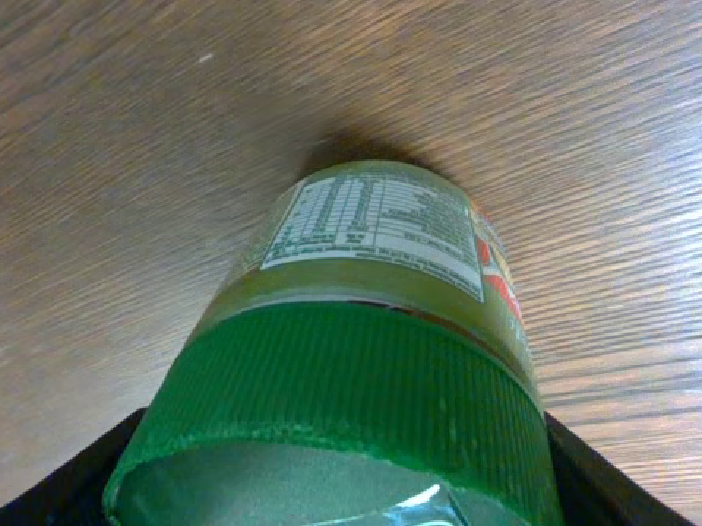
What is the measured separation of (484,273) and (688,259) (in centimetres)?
6.6

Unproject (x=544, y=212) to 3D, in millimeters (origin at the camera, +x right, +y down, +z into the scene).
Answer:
(48, -13, 120)

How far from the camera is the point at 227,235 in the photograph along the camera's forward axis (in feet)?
0.47

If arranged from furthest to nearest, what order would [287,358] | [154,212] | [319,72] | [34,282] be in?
[34,282], [154,212], [319,72], [287,358]

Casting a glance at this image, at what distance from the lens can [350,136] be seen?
12.0 centimetres

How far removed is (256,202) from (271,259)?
59 millimetres

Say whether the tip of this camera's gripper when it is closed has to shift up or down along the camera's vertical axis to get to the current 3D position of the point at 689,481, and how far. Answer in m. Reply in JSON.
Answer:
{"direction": "down", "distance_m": 0.036}

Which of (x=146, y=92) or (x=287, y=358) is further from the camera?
(x=146, y=92)

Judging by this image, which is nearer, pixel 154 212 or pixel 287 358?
pixel 287 358

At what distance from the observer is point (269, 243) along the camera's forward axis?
3.44 inches

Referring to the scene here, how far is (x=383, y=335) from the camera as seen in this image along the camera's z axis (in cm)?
6.4

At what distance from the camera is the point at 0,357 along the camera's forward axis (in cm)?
20.5

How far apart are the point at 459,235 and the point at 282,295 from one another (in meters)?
0.04

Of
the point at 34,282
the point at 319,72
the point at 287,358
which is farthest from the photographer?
the point at 34,282

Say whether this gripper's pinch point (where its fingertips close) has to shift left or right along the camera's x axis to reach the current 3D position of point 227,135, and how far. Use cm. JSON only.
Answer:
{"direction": "left", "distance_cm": 2.9}

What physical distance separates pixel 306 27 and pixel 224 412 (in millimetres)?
90

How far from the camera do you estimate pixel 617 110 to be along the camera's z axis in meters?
0.10

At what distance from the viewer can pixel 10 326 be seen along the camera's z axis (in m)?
0.19

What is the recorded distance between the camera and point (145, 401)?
19.7 cm

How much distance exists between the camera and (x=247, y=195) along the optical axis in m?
0.14

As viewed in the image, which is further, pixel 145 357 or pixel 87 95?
pixel 145 357

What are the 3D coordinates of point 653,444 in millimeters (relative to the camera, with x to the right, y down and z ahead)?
(94, 57, 151)

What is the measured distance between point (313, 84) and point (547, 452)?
3.64 inches

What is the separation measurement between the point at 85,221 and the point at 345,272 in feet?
0.39

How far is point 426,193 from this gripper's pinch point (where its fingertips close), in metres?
0.05

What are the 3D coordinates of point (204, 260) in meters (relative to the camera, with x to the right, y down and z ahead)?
(-0.047, -0.001, 0.151)

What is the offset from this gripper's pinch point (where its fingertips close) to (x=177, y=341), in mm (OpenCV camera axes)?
(-60, -5, 79)
